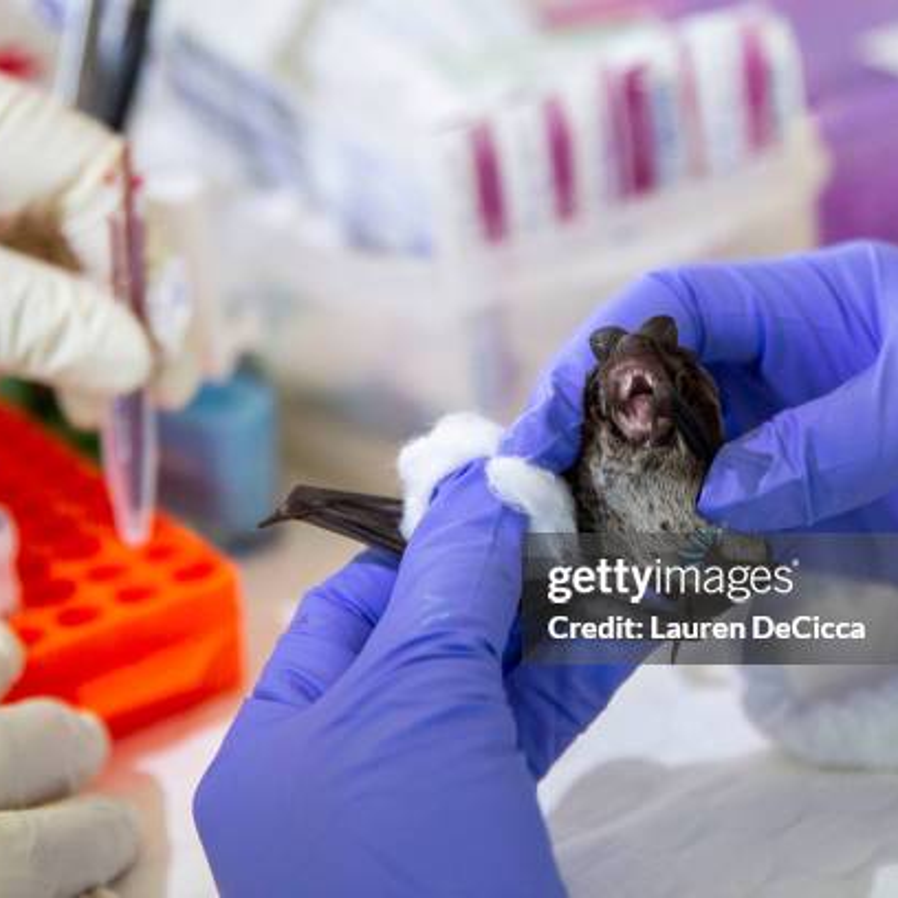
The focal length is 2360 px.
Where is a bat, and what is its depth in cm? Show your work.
Pixel: (610, 465)
Edge pixels: (267, 522), (720, 443)
Apparent size = sqrt((720 - 267)**2 + (522 - 443)**2) = 460 px
Actual size ~ 8.6 cm
Depth = focal length * actual size / apparent size = 2360 * 8.6 / 460 = 44.1 cm
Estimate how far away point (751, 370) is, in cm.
49.3
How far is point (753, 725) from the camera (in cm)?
52.0
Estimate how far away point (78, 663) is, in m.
0.533
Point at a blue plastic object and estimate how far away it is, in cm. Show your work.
Pixel: (223, 458)
Edge pixels: (214, 540), (238, 370)
Apparent size = sqrt((238 - 214)**2 + (540 - 370)**2) = 172 px
Actual size ~ 4.5 cm
Depth = focal length * actual size / apparent size = 2360 * 4.5 / 172 = 61.7 cm
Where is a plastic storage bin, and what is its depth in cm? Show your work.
Pixel: (487, 296)
Edge pixels: (267, 348), (813, 207)
Apparent size = sqrt((813 - 267)**2 + (348 - 207)**2) = 564 px
Actual size ~ 15.1 cm
Depth = focal length * actual size / apparent size = 2360 * 15.1 / 564 = 63.2 cm
